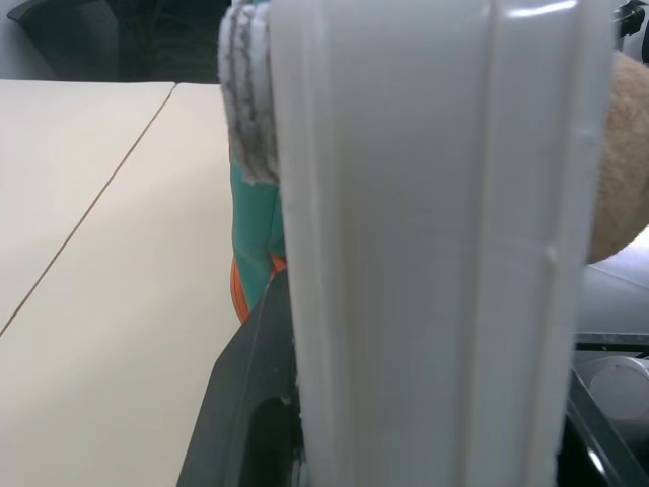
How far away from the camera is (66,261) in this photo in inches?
13.50

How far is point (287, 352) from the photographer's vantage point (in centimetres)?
6.3

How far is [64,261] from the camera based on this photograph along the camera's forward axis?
34.3 centimetres

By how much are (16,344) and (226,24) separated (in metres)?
0.326

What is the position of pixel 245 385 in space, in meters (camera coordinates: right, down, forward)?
(-0.012, 0.021, 0.060)

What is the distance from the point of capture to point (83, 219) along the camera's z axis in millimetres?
385

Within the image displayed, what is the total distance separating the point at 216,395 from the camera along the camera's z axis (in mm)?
60

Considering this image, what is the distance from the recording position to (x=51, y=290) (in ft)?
1.046

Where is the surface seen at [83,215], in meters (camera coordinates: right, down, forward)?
(-0.234, -0.029, 0.386)

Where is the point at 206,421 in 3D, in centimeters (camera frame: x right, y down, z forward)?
(-1.7, 2.5, 5.7)

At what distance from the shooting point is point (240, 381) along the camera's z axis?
6.1 centimetres

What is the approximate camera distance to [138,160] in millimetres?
454

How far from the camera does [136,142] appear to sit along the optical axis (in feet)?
1.588
